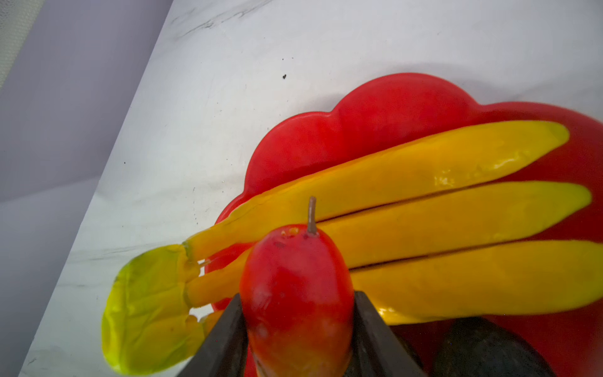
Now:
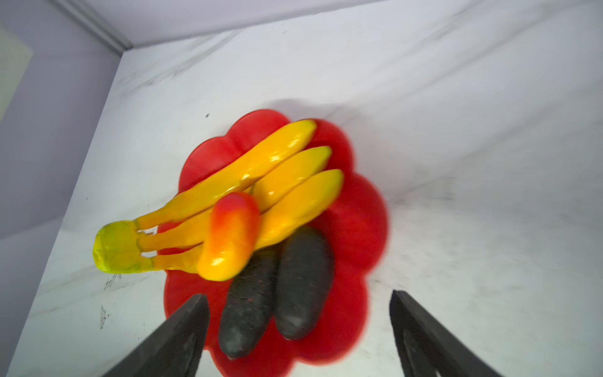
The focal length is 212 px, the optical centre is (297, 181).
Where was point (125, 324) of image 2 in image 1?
hidden
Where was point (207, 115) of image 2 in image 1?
[285, 76]
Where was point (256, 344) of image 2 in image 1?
out of view
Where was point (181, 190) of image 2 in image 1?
[250, 190]
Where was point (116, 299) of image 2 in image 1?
hidden
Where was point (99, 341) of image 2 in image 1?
hidden
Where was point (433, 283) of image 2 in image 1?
out of view
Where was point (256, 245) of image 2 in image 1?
hidden
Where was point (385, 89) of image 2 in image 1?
out of view
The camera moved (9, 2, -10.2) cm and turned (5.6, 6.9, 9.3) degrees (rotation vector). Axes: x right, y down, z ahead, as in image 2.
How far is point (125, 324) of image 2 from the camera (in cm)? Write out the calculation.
In image 1: hidden, so can't triangulate
Depth ≈ 29.8 cm
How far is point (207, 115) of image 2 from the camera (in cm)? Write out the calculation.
In image 1: (285, 76)
Lens distortion: small, but non-square pixels can throw off triangulation
Depth ≈ 35.0 cm
